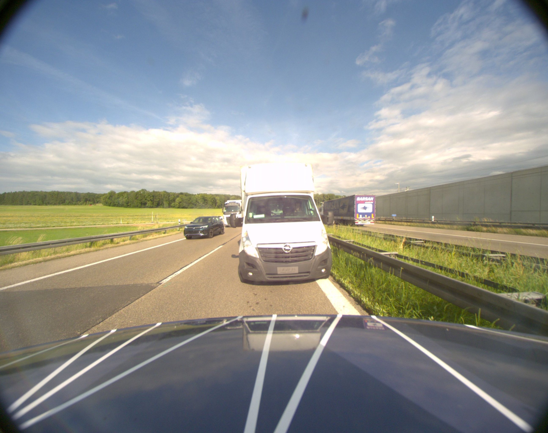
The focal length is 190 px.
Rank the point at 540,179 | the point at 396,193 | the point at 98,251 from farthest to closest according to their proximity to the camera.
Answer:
the point at 396,193
the point at 540,179
the point at 98,251

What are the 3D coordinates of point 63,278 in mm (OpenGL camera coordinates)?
(-6335, -1798, -5760)

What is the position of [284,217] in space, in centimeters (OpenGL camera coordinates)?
(29, 3, -575)

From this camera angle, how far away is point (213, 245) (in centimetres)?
1137

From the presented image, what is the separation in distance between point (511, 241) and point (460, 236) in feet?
8.05

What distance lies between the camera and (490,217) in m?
21.8

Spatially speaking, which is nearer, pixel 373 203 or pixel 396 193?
pixel 373 203

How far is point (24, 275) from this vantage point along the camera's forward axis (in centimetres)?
628

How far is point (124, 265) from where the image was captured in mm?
7272

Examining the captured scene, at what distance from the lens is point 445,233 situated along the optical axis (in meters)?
16.6

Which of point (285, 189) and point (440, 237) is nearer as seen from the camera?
point (285, 189)

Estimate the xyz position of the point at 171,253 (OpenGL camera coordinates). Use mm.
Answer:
(-4905, -1661, -9111)

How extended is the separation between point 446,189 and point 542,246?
2126 centimetres

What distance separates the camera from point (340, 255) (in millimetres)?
5447

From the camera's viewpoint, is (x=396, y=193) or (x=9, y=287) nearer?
(x=9, y=287)

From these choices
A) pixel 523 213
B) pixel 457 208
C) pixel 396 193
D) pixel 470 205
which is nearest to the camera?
pixel 523 213

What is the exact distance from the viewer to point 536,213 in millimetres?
18001

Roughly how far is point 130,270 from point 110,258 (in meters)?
3.28

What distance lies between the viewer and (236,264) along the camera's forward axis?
12.8 feet

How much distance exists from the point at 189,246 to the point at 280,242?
8995 mm

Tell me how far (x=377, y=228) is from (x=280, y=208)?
1957 centimetres

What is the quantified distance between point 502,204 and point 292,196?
2867cm

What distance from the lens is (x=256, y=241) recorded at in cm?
388
